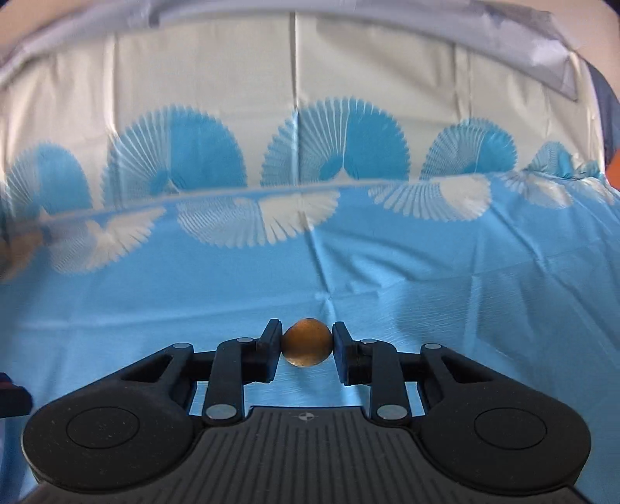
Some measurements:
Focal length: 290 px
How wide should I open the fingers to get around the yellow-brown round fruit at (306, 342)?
2.3 cm.
